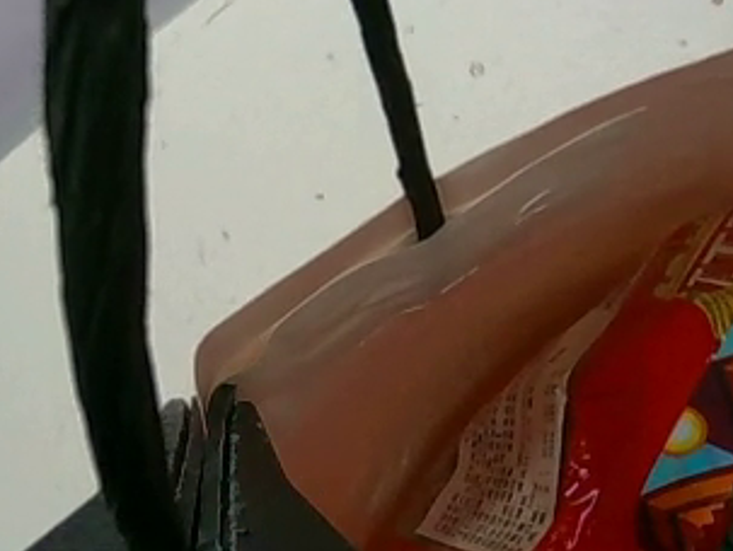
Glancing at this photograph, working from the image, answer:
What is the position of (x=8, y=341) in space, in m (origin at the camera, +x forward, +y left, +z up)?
(0.526, 0.208, -0.038)

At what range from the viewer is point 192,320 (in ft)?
1.593

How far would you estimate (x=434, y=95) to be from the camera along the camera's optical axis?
1.570 ft

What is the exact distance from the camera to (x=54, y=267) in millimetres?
533

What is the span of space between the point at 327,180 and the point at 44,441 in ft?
0.680

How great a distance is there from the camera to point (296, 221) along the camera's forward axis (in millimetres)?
483

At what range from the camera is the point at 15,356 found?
520mm

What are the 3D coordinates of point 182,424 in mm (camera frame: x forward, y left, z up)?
(136, 27, -22)

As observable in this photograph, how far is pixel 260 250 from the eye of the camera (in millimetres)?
485

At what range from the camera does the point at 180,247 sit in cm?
50.4

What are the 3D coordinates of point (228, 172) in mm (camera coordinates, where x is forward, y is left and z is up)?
(509, 76, 56)

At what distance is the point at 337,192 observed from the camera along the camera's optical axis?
0.480m

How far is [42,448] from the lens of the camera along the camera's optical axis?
19.41 inches

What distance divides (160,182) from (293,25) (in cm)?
11.4

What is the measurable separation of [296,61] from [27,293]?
0.204 metres

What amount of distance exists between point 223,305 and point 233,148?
91 mm
